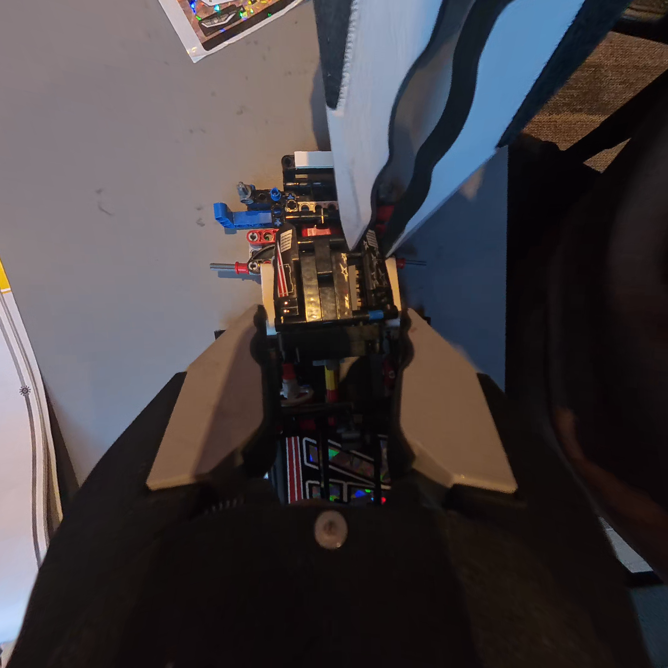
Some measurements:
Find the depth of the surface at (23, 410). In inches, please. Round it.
7 inches.

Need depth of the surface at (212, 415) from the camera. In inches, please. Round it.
3 inches.

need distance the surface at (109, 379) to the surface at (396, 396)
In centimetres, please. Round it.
19 centimetres.

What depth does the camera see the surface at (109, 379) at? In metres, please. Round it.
0.18 metres.

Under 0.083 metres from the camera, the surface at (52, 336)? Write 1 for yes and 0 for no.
0

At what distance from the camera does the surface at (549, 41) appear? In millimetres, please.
84 millimetres.

